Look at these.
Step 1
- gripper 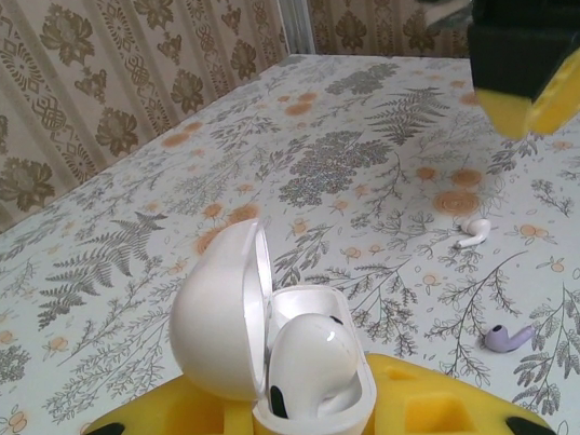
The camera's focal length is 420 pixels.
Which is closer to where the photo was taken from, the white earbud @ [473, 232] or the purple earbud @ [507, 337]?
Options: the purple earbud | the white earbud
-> the purple earbud
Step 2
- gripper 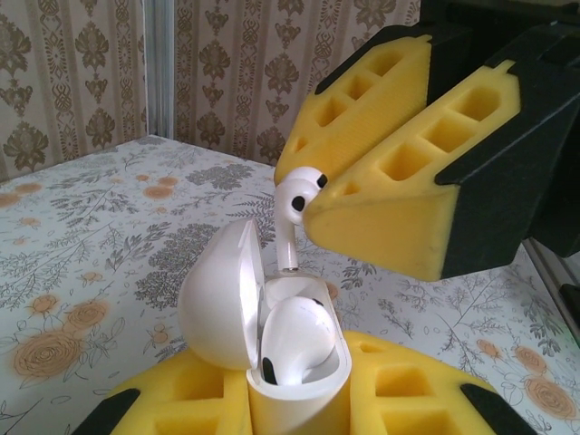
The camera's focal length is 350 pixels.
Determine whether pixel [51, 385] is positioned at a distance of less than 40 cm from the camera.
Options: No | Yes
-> Yes
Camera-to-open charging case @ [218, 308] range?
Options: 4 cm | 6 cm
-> 6 cm
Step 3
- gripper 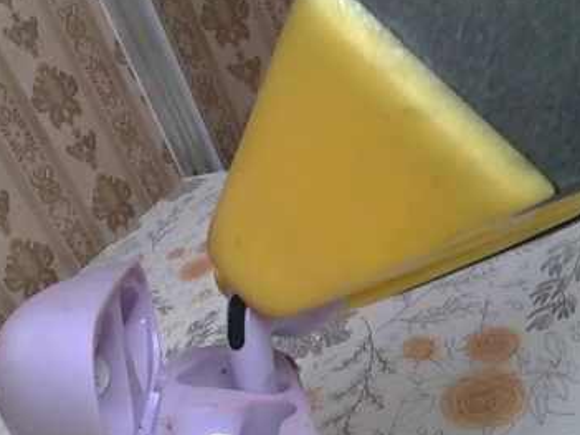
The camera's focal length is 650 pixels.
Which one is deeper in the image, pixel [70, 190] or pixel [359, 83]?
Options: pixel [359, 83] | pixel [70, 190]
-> pixel [70, 190]
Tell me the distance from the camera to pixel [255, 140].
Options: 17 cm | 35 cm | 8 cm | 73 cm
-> 8 cm
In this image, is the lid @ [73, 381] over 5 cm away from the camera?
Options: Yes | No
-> Yes
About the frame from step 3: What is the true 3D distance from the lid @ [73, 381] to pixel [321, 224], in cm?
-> 3 cm
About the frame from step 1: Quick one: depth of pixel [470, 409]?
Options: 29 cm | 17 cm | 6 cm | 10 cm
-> 6 cm
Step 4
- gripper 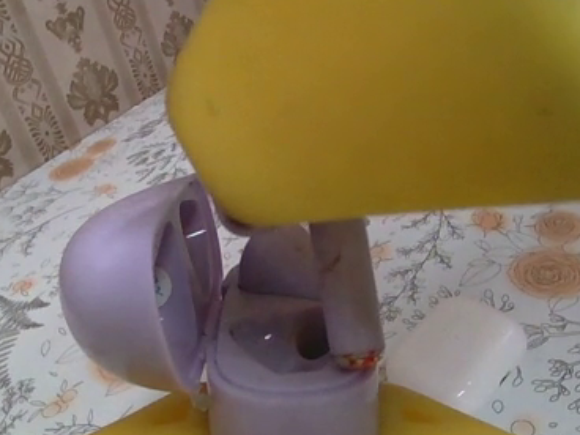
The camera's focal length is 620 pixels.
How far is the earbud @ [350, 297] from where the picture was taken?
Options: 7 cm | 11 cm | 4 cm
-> 7 cm
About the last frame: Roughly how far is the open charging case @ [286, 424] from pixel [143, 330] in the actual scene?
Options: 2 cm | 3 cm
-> 2 cm
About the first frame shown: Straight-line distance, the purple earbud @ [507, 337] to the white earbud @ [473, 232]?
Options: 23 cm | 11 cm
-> 11 cm
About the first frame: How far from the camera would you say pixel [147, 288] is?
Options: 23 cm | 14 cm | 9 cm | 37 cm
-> 37 cm
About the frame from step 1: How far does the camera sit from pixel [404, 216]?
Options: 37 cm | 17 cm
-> 37 cm
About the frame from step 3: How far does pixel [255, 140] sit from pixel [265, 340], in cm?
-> 3 cm
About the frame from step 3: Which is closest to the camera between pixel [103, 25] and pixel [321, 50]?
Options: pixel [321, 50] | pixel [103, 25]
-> pixel [321, 50]
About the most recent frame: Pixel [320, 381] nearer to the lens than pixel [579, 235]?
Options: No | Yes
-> Yes
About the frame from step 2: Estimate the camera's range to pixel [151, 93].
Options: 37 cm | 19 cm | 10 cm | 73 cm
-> 73 cm
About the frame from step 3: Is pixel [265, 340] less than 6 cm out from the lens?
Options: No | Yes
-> No
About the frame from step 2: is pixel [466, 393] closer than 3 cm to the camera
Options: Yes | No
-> No
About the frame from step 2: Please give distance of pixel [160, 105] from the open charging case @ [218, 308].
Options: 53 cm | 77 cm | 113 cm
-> 77 cm
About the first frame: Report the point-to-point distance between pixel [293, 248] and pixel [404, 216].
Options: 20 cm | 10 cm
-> 10 cm
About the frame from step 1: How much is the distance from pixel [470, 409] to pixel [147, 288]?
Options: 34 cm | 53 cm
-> 34 cm
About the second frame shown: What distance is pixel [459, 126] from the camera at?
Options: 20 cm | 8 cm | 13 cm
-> 8 cm
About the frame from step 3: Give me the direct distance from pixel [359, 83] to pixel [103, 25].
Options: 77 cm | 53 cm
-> 77 cm
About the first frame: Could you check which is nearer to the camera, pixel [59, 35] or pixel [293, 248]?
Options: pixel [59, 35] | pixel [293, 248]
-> pixel [293, 248]
